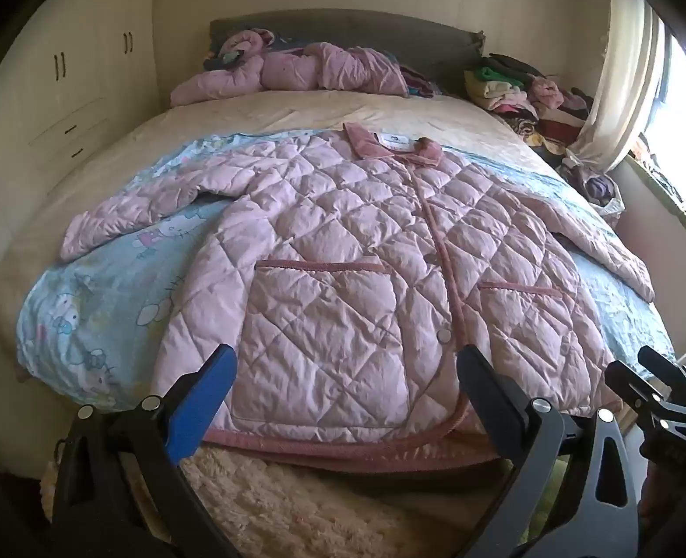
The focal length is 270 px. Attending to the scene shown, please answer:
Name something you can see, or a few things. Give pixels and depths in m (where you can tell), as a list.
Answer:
- pink quilted jacket (345, 257): 0.293 m
- shaggy cream rug (275, 499): 0.159 m
- window (669, 104)
- gathered curtain (617, 82)

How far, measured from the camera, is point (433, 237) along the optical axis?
0.335m

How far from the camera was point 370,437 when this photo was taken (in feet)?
0.626

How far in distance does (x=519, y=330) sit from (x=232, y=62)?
5.746ft

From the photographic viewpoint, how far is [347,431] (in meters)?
0.189

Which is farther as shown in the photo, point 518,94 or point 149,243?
point 518,94

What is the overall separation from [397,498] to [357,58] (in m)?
1.620

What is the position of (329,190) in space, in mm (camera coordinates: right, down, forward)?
(-21, -136, 400)

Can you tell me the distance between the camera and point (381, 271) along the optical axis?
280 millimetres

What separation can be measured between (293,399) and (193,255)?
0.792 feet

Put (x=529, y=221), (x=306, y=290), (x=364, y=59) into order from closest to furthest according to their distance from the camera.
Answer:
(x=306, y=290)
(x=529, y=221)
(x=364, y=59)

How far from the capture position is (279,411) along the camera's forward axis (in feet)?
0.625

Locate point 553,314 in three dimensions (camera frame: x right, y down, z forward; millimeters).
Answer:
(253, 44, 250)

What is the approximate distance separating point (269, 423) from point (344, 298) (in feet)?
0.431

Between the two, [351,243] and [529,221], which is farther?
[529,221]

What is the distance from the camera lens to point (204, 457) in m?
0.169

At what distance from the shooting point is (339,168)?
0.452 m

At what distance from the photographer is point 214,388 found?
85mm
